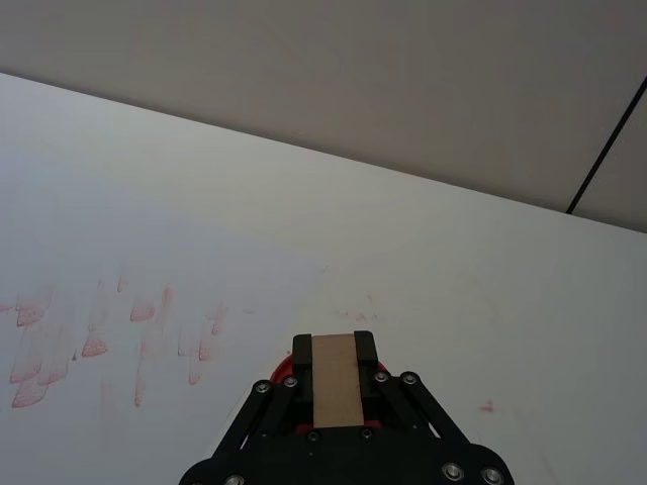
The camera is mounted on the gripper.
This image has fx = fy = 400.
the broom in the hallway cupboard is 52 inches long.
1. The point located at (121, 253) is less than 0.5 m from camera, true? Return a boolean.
true
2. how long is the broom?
52 inches
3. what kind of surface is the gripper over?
a flat white surface with smudges
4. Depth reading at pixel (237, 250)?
Approximately 0.276 m.
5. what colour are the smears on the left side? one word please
red
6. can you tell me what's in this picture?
a black gripper with a tan block-like piece between its jaws is over a white surface with reddish smears, with a plain greyish wall behind.
